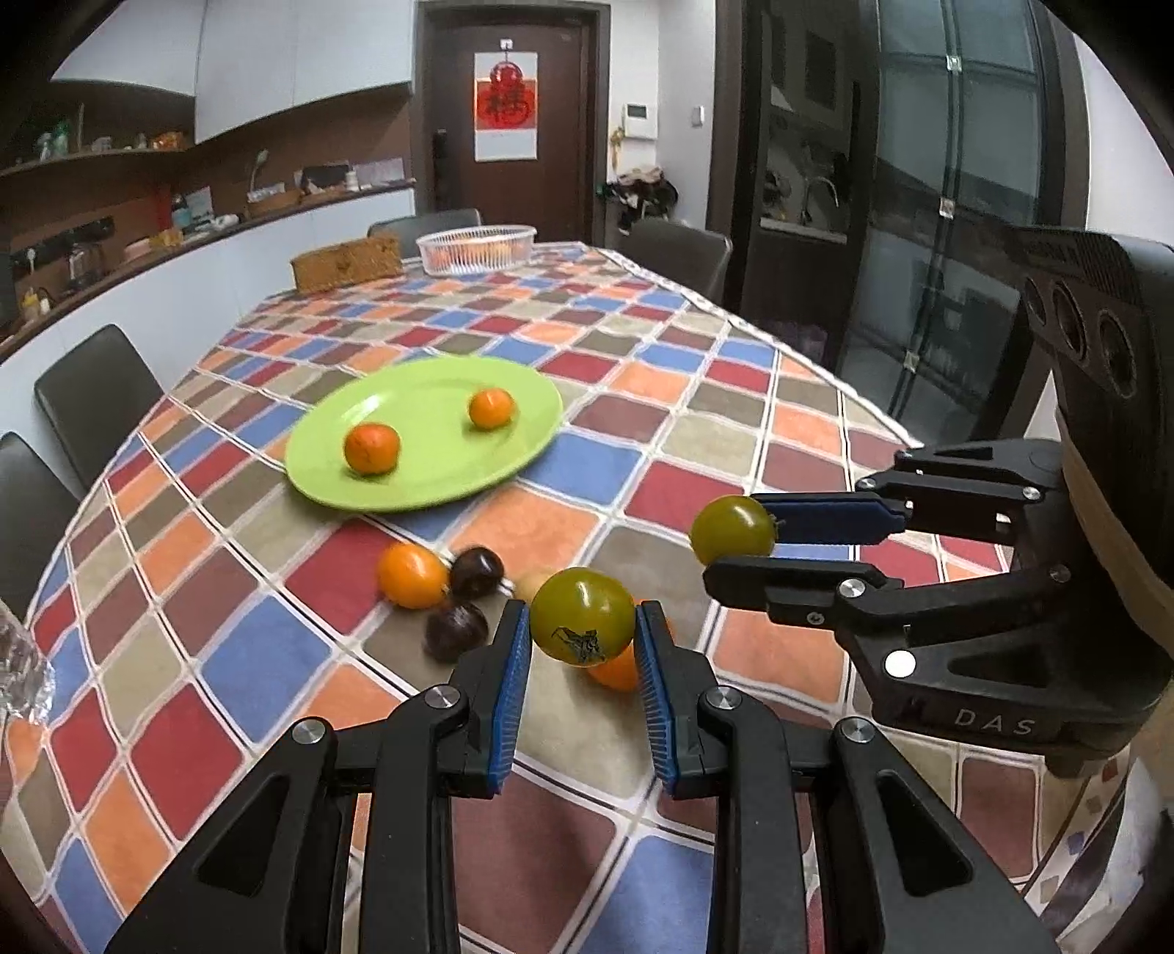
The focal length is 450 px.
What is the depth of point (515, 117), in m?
1.72
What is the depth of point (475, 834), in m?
0.13
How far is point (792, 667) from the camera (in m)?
0.19
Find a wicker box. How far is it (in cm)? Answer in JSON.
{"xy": [365, 260], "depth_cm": 80.6}
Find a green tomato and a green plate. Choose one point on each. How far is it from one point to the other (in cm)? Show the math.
Green tomato: pixel (731, 525), depth: about 13.9 cm
Green plate: pixel (450, 459), depth: about 30.7 cm
Offset across the image: about 14.5 cm
Depth offset = 30.7 - 13.9 = 16.8 cm
Straight-line distance = sqrt(offset across the image^2 + depth offset^2) = sqrt(14.5^2 + 16.8^2) = 22.2 cm
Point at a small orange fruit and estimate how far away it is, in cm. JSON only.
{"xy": [373, 445], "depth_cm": 27.2}
